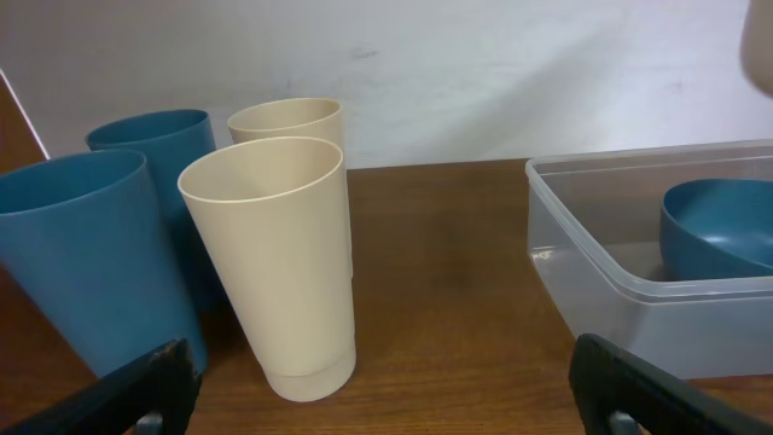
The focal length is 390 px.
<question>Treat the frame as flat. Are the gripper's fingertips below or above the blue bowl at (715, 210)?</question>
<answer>In the frame, the gripper's fingertips are below the blue bowl at (715, 210).</answer>
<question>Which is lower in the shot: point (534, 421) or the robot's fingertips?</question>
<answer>Point (534, 421) is lower in the shot.</answer>
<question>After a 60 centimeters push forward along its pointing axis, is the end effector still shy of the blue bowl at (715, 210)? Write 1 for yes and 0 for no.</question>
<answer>0</answer>
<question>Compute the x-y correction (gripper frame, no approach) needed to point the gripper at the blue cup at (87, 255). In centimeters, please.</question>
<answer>It's 16.2 centimeters left and 3.8 centimeters down.</answer>
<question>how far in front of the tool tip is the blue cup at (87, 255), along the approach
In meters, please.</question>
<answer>The blue cup at (87, 255): 0.109 meters.</answer>
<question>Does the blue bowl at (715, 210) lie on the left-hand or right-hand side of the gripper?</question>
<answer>Hmm, right.</answer>
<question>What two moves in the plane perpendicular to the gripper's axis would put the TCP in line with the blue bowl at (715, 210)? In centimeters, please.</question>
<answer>Shift 30.7 centimeters right and 8.1 centimeters down.</answer>
